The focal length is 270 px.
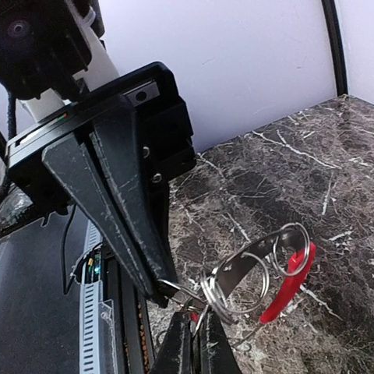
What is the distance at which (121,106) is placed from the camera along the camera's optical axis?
0.377 ft

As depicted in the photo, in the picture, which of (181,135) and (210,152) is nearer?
(181,135)

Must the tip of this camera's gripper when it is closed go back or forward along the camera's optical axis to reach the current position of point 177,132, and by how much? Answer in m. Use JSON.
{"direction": "forward", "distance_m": 0.058}

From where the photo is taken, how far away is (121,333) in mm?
354

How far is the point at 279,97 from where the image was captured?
2.385 ft

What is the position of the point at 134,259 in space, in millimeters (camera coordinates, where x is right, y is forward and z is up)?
(-19, 95, -26)

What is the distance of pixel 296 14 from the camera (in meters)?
0.604

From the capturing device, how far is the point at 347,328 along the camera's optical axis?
0.818 ft

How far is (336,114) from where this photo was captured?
628 mm

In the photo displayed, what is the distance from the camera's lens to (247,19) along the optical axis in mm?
595

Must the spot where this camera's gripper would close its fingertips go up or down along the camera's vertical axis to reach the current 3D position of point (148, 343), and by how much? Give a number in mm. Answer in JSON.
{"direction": "down", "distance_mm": 167}

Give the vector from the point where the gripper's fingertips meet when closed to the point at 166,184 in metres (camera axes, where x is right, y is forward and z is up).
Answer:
(-0.014, 0.058, 0.053)

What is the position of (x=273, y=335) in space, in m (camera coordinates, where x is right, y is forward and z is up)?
(0.105, 0.284, -0.183)

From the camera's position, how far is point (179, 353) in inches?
2.59

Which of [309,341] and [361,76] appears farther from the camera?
[361,76]

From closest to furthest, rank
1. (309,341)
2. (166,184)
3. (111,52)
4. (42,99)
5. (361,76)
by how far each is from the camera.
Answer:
(42,99) < (166,184) < (309,341) < (111,52) < (361,76)

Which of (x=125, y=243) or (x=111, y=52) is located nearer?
(x=125, y=243)

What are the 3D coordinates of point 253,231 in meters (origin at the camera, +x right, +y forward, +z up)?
(0.110, 0.430, -0.074)

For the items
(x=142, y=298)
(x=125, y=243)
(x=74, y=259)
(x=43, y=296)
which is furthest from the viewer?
(x=74, y=259)

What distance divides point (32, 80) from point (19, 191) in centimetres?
99.0

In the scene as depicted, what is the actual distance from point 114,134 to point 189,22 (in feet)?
1.973

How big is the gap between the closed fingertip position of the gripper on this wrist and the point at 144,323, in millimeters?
312

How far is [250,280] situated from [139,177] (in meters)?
0.311

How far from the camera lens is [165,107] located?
141 mm

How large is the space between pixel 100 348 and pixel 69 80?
1.250 feet

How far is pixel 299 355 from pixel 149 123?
297mm

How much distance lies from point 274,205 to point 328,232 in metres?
0.114
